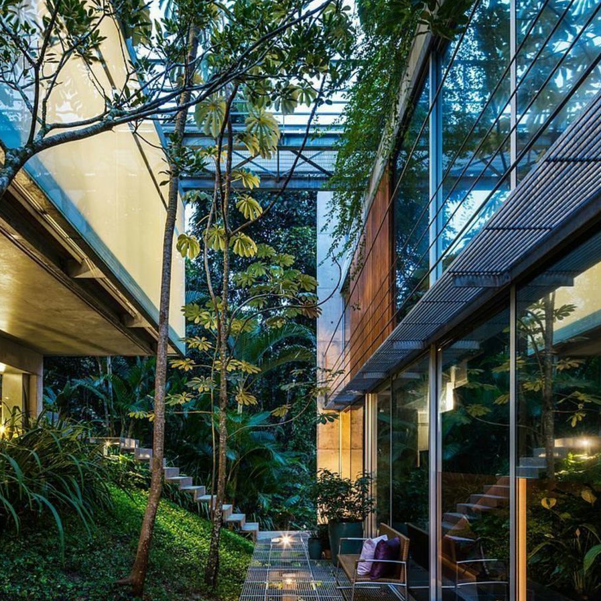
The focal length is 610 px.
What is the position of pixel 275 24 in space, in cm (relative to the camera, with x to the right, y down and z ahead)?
(-14, -154, 359)

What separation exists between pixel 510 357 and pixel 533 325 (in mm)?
422

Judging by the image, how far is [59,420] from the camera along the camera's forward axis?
6064 millimetres

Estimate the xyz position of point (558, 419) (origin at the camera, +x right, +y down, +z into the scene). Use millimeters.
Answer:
(1326, 615, 3104)

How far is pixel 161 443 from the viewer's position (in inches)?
209

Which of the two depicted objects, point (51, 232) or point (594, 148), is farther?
point (51, 232)

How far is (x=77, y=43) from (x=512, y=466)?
11.1 feet

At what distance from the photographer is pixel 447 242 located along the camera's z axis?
16.3 ft

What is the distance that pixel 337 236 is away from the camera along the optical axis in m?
11.2

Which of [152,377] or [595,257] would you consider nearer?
[595,257]

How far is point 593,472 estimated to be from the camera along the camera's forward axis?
272 centimetres

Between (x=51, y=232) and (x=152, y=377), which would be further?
(x=152, y=377)

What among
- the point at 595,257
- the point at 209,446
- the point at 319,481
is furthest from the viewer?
the point at 209,446

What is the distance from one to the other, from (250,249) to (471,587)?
366cm

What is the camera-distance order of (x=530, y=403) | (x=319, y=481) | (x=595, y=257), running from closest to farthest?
(x=595, y=257) < (x=530, y=403) < (x=319, y=481)

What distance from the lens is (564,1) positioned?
2851 mm

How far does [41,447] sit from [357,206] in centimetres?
591

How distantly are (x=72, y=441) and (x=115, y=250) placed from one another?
1.79 metres

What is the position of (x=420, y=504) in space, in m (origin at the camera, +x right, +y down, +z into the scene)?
(1.22, 2.08, 6.11)

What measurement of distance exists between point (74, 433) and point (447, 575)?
141 inches

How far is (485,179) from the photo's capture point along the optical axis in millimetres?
4049

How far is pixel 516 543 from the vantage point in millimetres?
3640

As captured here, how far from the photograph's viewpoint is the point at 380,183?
8.14 meters
